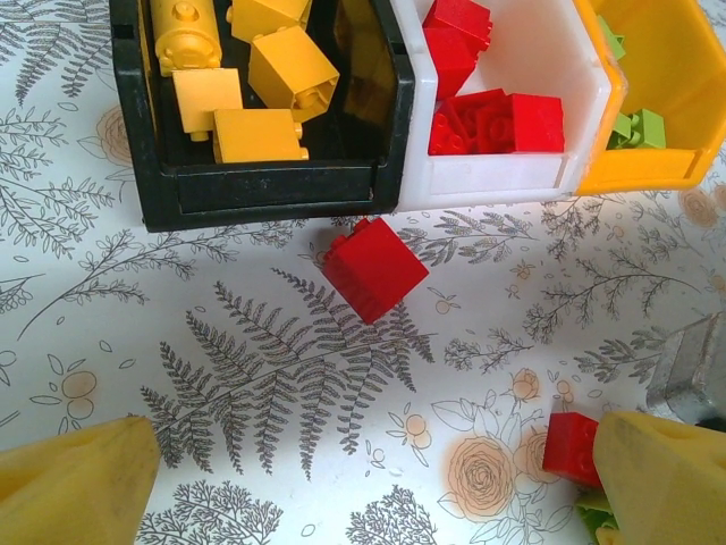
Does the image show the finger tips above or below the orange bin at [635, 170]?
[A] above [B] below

B

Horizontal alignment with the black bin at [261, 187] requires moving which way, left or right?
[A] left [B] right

A

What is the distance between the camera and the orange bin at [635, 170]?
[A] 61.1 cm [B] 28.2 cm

B

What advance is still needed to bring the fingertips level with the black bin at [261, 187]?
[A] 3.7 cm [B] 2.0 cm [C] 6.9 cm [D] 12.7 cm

D

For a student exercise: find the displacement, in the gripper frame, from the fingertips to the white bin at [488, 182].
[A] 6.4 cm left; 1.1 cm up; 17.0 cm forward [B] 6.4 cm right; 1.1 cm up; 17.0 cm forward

B

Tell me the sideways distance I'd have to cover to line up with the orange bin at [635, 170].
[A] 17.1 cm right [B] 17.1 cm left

A

